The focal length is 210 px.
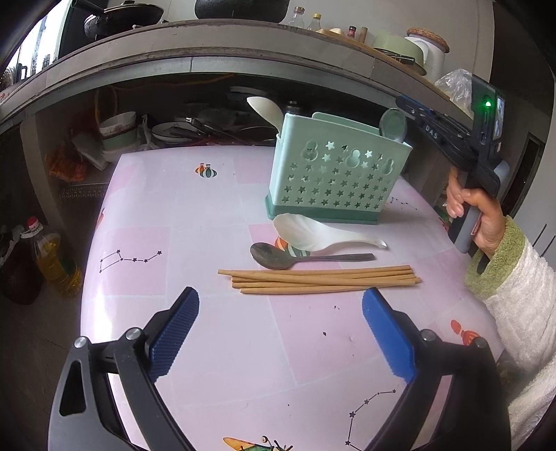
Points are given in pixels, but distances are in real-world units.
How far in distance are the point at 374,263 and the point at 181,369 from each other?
0.822ft

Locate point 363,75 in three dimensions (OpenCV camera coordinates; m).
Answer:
(0.177, -0.329, 0.327)

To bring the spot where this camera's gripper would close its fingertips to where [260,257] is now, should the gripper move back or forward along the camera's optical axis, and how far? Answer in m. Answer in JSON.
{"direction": "forward", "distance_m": 0.089}

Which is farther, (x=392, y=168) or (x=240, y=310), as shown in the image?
(x=392, y=168)

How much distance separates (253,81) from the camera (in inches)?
26.39

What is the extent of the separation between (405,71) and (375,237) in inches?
15.86

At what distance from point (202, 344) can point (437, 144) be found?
286 millimetres

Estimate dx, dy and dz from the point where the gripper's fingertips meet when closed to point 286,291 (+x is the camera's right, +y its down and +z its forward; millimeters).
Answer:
(8, 22, 73)

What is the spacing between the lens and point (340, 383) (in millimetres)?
142

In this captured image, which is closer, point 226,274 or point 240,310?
point 240,310

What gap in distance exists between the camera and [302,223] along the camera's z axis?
285 mm

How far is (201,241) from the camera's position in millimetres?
233

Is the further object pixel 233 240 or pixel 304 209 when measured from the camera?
pixel 304 209

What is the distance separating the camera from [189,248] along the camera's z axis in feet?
0.729

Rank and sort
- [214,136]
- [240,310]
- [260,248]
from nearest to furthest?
[240,310]
[260,248]
[214,136]

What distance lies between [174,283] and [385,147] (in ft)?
0.952

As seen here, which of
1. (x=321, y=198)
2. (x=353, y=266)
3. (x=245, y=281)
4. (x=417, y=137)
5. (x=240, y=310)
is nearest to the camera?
(x=240, y=310)

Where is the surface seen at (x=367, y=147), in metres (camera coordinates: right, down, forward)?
(0.110, -0.105, 0.232)

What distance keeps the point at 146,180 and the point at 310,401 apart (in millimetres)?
373

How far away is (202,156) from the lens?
0.392 metres

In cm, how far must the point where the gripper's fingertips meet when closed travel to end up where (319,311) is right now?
8.7

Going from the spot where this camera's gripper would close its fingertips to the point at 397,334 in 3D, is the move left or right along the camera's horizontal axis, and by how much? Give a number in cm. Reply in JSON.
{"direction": "right", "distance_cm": 4.9}

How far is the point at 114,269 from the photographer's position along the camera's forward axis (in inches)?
6.88

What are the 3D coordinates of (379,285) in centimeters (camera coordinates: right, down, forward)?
(12.0, 6.2, 22.8)

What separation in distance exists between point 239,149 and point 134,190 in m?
0.248

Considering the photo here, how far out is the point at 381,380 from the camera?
5.66 inches

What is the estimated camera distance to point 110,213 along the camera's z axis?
0.776ft
